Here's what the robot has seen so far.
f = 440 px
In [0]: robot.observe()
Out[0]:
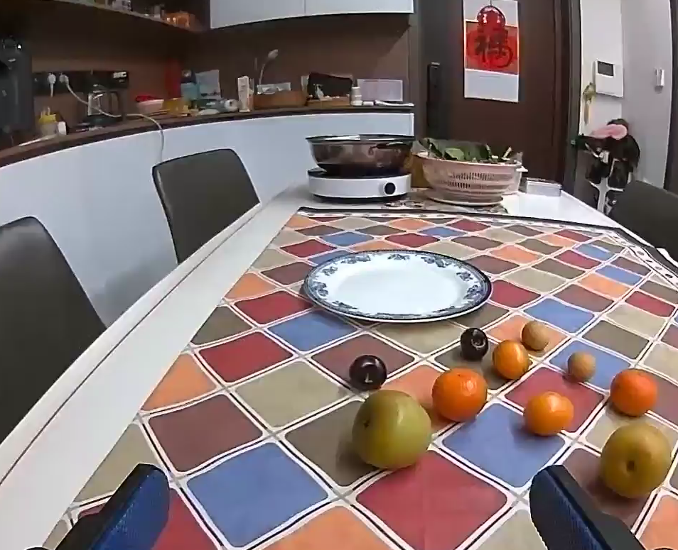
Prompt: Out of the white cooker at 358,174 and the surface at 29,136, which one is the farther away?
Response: surface at 29,136

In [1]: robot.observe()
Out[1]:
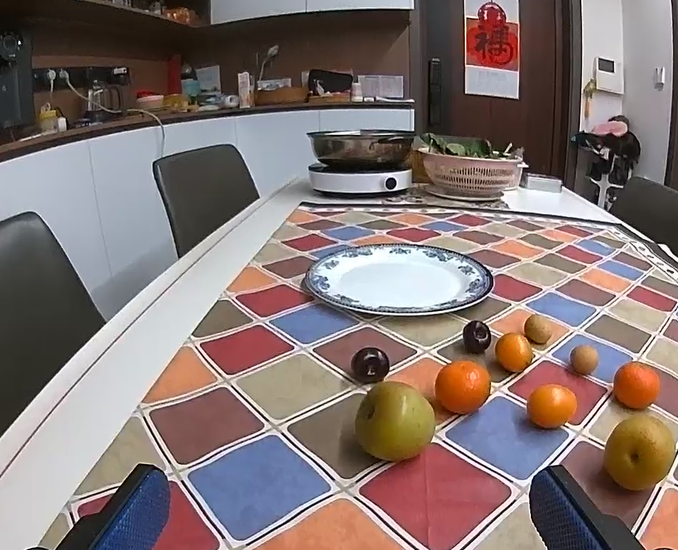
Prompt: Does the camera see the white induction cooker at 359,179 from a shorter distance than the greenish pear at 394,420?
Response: Nope.

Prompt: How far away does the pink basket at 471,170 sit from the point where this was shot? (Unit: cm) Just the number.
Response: 88.5

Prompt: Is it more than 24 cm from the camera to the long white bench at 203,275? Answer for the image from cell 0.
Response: Yep.

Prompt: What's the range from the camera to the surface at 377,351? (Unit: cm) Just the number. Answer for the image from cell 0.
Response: 38.2

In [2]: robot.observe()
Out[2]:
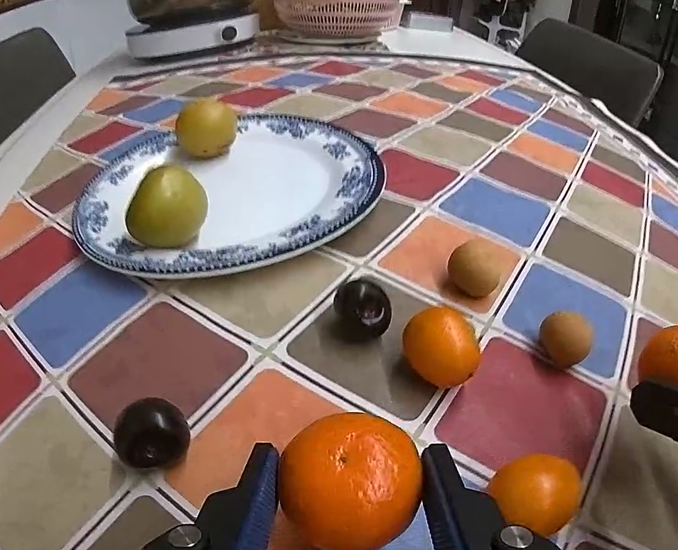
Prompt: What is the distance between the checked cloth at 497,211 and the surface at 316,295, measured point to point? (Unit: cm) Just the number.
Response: 14.8

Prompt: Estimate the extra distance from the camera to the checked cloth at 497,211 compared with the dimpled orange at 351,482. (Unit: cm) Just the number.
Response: 19.2

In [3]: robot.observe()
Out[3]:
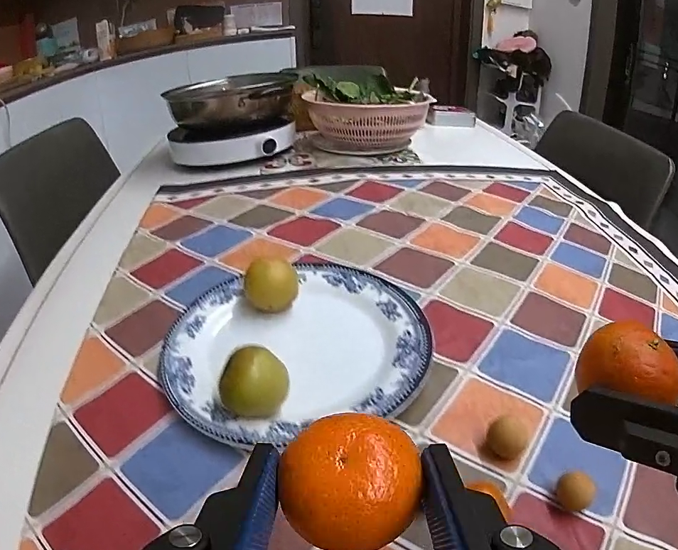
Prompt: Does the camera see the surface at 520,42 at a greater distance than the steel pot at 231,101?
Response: Yep.

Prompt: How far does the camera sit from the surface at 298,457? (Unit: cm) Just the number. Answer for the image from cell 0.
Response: 26.0

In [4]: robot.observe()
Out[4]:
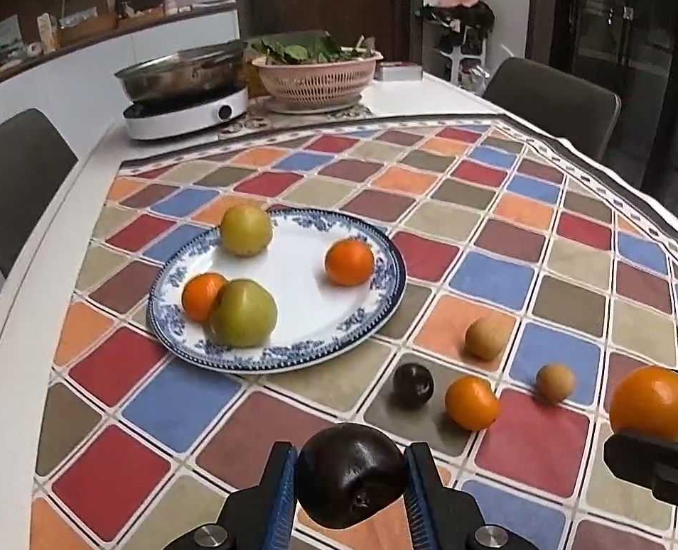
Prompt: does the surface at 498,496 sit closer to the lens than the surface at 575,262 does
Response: Yep.

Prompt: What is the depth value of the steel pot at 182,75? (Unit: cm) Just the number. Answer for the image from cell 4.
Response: 66.4

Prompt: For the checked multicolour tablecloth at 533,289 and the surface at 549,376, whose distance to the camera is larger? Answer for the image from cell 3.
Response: checked multicolour tablecloth at 533,289

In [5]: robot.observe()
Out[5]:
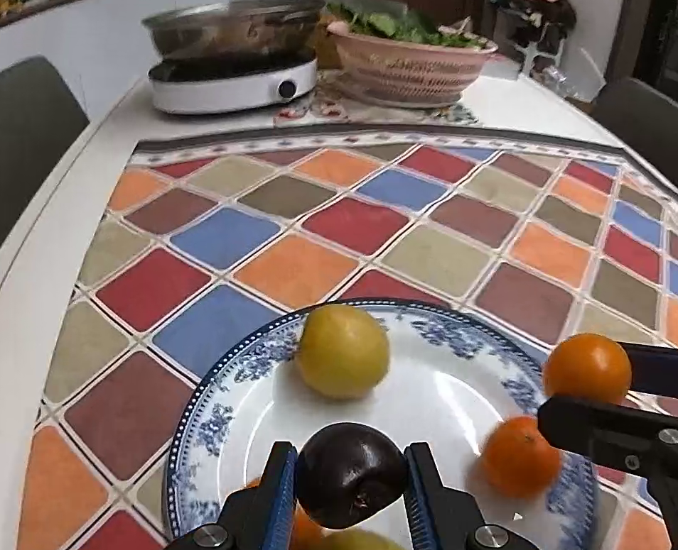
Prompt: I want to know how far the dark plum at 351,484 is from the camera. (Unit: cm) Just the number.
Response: 9.6

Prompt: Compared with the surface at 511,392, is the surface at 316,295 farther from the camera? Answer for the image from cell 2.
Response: Yep.

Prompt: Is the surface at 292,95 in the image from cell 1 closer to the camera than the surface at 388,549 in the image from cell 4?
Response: Nope.

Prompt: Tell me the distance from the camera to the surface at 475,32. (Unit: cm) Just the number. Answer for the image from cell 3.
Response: 196.2

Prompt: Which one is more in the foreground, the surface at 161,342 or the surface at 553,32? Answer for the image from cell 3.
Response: surface at 161,342

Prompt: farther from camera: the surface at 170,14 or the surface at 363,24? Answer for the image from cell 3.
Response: surface at 363,24

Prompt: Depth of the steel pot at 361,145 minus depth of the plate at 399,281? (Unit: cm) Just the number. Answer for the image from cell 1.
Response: 41.9

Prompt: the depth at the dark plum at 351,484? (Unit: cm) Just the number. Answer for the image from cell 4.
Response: 9.7

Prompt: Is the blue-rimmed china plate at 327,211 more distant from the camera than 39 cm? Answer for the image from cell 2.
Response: Nope.

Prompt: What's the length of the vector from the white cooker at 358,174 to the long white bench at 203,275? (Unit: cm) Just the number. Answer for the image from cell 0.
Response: 50.6

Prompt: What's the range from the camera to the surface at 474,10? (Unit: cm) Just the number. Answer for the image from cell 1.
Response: 212.6

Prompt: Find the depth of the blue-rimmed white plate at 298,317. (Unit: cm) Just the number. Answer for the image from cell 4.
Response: 33.1

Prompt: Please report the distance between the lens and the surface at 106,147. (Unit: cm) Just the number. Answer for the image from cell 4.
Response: 76.9

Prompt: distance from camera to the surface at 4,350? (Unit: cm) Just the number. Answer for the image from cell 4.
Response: 32.4

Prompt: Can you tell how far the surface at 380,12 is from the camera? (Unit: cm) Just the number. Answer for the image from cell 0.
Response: 181.0

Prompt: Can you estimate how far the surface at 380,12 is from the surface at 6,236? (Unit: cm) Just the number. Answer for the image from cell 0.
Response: 182.9

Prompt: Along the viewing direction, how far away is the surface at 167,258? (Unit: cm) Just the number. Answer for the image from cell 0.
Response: 144.2

